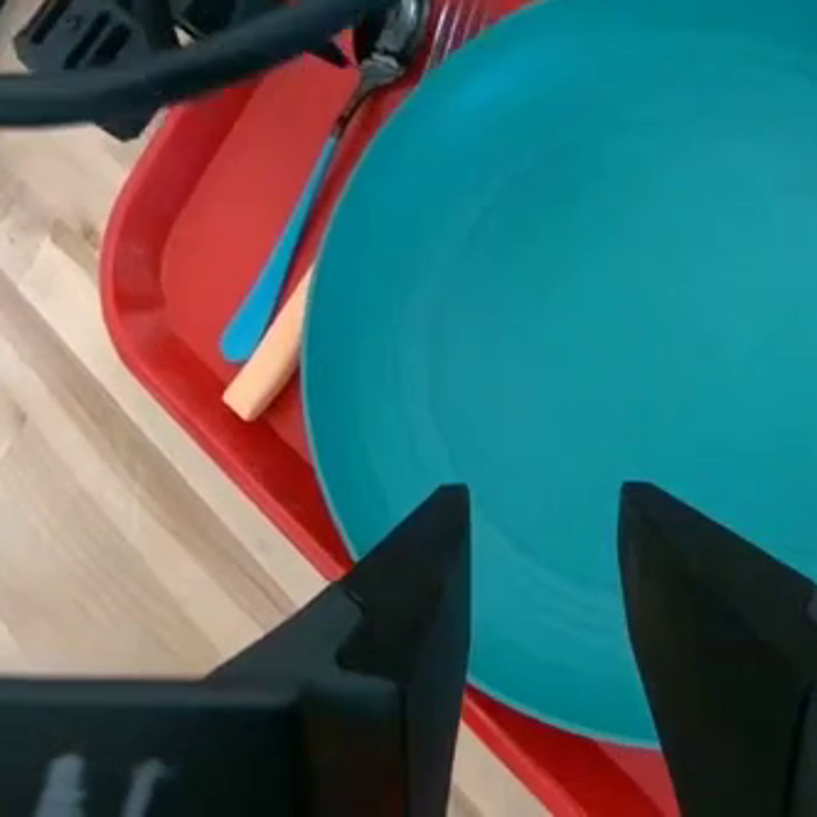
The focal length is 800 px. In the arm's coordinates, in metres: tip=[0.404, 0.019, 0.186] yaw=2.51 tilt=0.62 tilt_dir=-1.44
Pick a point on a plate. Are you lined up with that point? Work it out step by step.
Plate: at (709, 267)
Going straight down, the gripper lands at: (732, 469)
Gap right in the picture ≈ -0.006 m
Gap up in the picture ≈ 0.071 m
Picture right, in the arm's axes = (cos(yaw), sin(yaw)) = (cos(2.51), sin(2.51)) = (-0.807, 0.590)
Picture up, in the arm's axes = (-sin(yaw), cos(yaw)) = (-0.590, -0.807)
Move = gap right * picture right + gap up * picture up = -0.006 * (-0.807, 0.590) + 0.071 * (-0.590, -0.807) = (-0.037, -0.061) m
Goal = tip + move = (0.404, 0.019) + (-0.037, -0.061) = (0.367, -0.042) m
Distance to move = sqrt((-0.037)^2 + (-0.061)^2) = 0.071 m
Lined up (within 0.02 m)? 0.071 >= 0.02, so no
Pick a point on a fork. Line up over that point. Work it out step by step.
Fork: at (267, 372)
Going straight down, the gripper lands at: (732, 469)
Gap right in the picture ≈ -0.194 m
Gap up in the picture ≈ 0.039 m
Picture right, in the arm's axes = (cos(yaw), sin(yaw)) = (cos(2.51), sin(2.51)) = (-0.807, 0.590)
Picture up, in the arm's axes = (-sin(yaw), cos(yaw)) = (-0.590, -0.807)
Move = gap right * picture right + gap up * picture up = -0.194 * (-0.807, 0.590) + 0.039 * (-0.590, -0.807) = (0.134, -0.146) m
Goal = tip + move = (0.404, 0.019) + (0.134, -0.146) = (0.538, -0.127) m
Distance to move = sqrt(0.134^2 + (-0.146)^2) = 0.198 m
Lined up to begin with (within 0.02 m)? 0.198 >= 0.02, so no
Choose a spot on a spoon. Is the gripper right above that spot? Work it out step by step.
Spoon: at (387, 40)
Going straight down, the gripper lands at: (732, 469)
Gap right in the picture ≈ -0.132 m
Gap up in the picture ≈ 0.177 m
Picture right, in the arm's axes = (cos(yaw), sin(yaw)) = (cos(2.51), sin(2.51)) = (-0.807, 0.590)
Picture up, in the arm's axes = (-sin(yaw), cos(yaw)) = (-0.590, -0.807)
Move = gap right * picture right + gap up * picture up = -0.132 * (-0.807, 0.590) + 0.177 * (-0.590, -0.807) = (0.002, -0.221) m
Goal = tip + move = (0.404, 0.019) + (0.002, -0.221) = (0.406, -0.202) m
Distance to move = sqrt(0.002^2 + (-0.221)^2) = 0.221 m
Lined up (within 0.02 m)? 0.221 >= 0.02, so no
